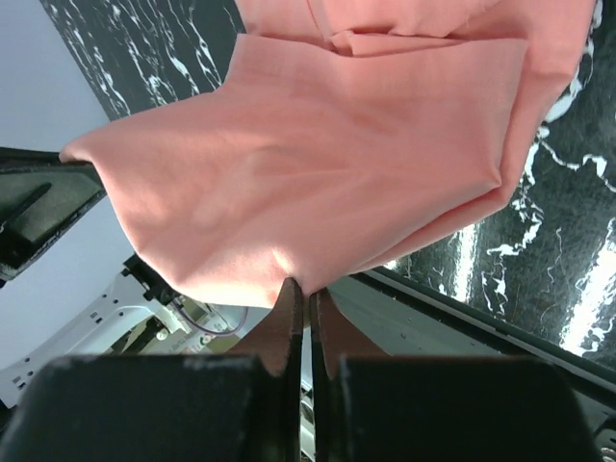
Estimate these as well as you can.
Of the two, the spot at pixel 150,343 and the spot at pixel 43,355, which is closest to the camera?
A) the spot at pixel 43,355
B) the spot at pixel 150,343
A
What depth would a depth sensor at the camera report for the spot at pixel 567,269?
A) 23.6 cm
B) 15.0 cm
A
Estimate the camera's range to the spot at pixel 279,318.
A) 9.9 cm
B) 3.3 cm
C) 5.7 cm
A
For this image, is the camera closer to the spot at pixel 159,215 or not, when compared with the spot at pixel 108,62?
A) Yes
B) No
A
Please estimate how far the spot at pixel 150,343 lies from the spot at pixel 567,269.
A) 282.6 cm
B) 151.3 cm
B
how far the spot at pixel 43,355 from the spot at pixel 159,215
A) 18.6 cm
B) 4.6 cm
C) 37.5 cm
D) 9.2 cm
C
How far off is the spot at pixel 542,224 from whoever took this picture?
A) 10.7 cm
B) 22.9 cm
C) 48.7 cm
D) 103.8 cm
B
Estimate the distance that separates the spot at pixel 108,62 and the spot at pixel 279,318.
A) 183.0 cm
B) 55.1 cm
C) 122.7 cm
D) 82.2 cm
B
